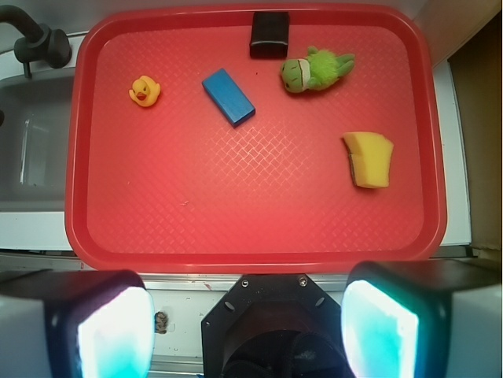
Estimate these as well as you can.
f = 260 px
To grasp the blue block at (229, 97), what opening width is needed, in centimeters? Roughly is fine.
approx. 3 centimeters
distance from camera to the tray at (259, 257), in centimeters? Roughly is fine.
approx. 27 centimeters
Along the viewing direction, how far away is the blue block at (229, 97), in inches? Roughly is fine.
approx. 11 inches
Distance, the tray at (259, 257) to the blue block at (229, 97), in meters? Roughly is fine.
approx. 0.18 meters
